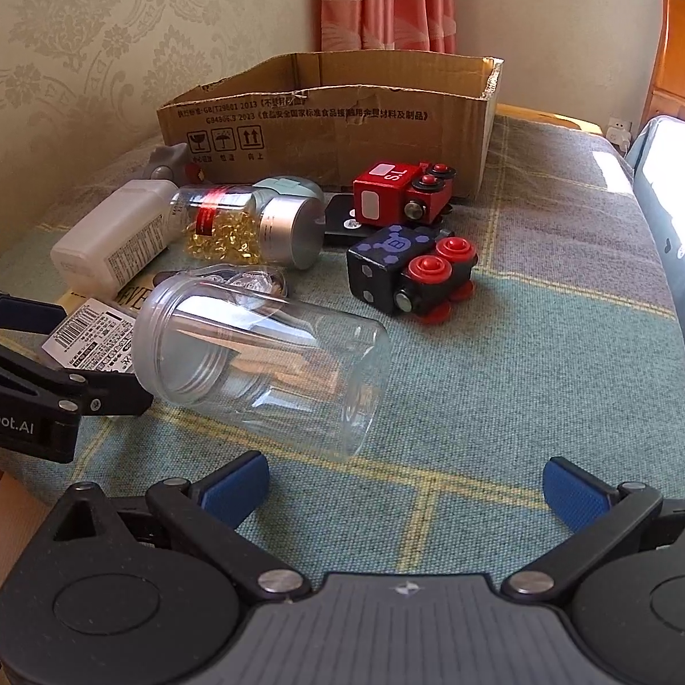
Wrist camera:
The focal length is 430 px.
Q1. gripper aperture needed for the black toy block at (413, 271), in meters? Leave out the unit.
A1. 0.064

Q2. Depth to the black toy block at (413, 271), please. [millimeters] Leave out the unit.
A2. 185

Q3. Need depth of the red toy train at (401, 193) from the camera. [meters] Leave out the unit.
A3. 0.220

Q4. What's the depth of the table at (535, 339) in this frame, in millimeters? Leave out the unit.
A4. 199

